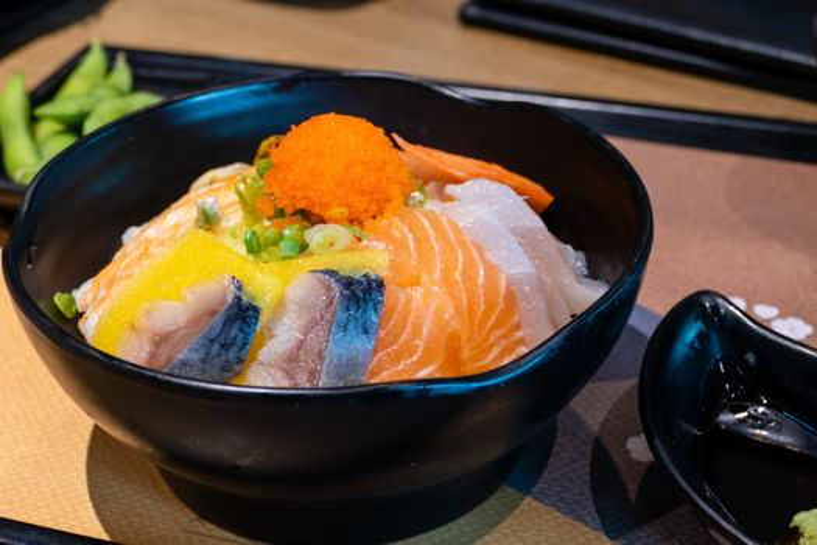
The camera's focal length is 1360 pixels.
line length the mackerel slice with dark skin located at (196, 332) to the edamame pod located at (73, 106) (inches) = 9
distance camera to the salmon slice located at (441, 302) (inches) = 13
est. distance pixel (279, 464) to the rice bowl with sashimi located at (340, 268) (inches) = 2
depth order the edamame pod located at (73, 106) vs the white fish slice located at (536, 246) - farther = edamame pod
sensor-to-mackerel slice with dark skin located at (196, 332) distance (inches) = 13
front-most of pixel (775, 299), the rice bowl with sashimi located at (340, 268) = rice bowl with sashimi located at (340, 268)
